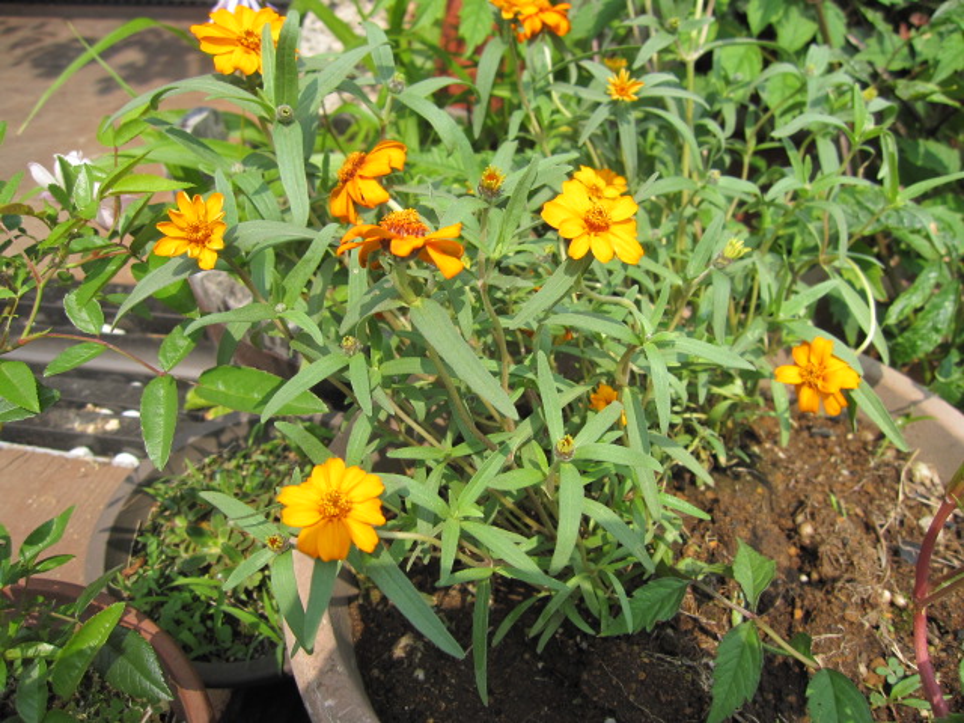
wondering how long the yellow flower located at (408, 241) is ~1.6 in
In terms of distance to the camera, which is greater: the green leaf located at (252, 392) or the yellow flower located at (408, 241)? the green leaf
Estimate the distance from the camera to the red stem. ~17.1 in
Length of the green leaf located at (252, 392)? ~2.1 in
